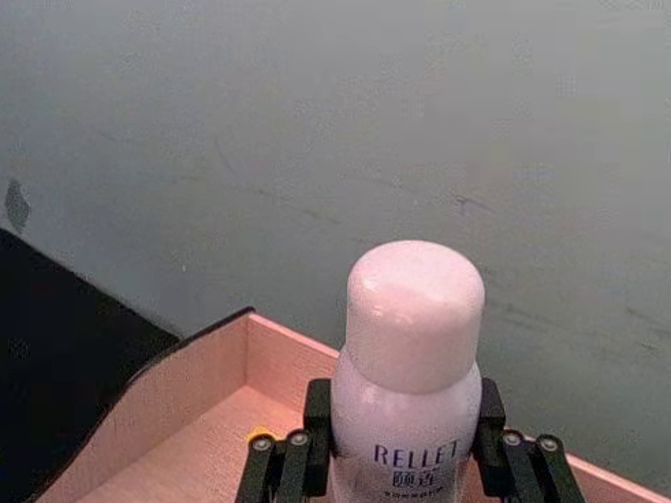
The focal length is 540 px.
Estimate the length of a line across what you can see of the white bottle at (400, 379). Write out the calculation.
Physical size ≈ 3.8 cm
Edge pixels: (334, 377), (480, 382)
Size in the image = √((480 - 334)² + (382 - 377)²) = 146 px
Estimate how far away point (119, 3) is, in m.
0.470
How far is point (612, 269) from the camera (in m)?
0.290
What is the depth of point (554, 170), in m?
0.294
